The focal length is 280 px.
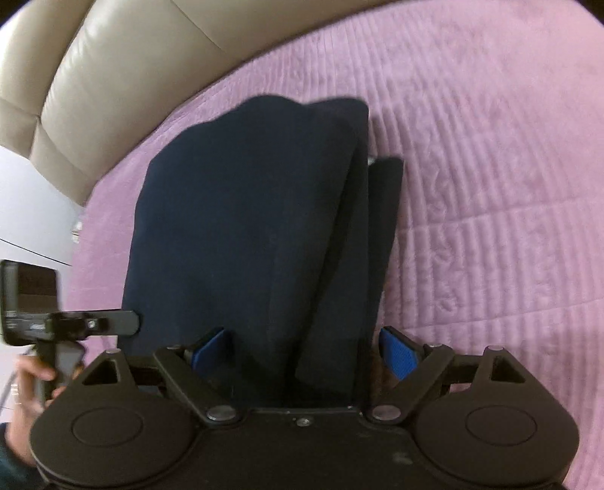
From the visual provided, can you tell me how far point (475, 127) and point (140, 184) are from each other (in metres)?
0.520

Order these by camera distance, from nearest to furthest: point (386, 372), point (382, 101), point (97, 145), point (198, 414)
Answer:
point (198, 414), point (386, 372), point (382, 101), point (97, 145)

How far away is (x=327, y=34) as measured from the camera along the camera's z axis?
27.9 centimetres

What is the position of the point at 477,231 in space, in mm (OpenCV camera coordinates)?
(96, -18, 137)

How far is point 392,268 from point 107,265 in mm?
520

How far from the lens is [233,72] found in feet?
1.262

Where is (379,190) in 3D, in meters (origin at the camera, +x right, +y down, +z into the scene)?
(0.041, -0.040, 0.150)

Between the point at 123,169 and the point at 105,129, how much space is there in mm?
120

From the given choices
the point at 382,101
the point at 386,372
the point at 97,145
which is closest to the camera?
the point at 386,372

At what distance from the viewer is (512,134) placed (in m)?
0.135

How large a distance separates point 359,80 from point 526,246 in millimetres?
206

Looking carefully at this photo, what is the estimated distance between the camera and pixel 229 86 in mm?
367

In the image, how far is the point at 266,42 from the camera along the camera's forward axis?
0.332 metres

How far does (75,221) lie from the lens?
1.128 meters

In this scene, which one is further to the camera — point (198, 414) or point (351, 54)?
point (351, 54)

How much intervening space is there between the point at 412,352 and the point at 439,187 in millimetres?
111

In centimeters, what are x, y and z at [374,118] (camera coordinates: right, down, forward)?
(5.4, -11.6, 19.9)

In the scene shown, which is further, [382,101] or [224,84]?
[224,84]

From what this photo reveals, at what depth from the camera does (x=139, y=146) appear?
0.541 m

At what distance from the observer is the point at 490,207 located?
0.135 m

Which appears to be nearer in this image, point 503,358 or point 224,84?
point 503,358

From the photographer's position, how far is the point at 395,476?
3.7cm

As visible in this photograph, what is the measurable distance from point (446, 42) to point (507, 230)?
20.1 centimetres
